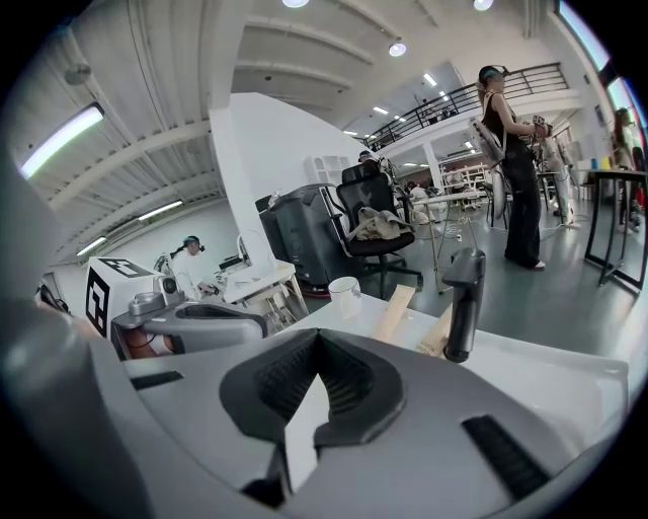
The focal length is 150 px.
If I drew a straight line from the spot at (293, 223) to the spot at (376, 334), how long would it be in centimeters? No need to be exact.
Answer:
126 centimeters.
How much farther off is the spot at (293, 223) than the spot at (194, 337) in centimeters? No need to be exact.
Answer:
130 centimeters.
Checking: how far is the spot at (351, 324) from my camera right now in centimeters? No need to be exact.
Answer:
36 centimeters.
How far apart are the spot at (194, 337) and the spot at (337, 271) in real space, point to point in centimeters? No need to be exact.
Answer:
140 centimeters.
What is the distance between the spot at (356, 161) and the spot at (351, 324), measured point to point in centimeters? No need to be exact.
Answer:
393 centimeters.
When you look at this picture and think about how far things are from the camera, which would you say is nearer, the spot at (442, 181) or the spot at (356, 161)?
Answer:
The spot at (356, 161).
Give the depth of the spot at (376, 334) relative to the camera. In centimeters, please. No need to be exact.
Answer:
30 centimeters.
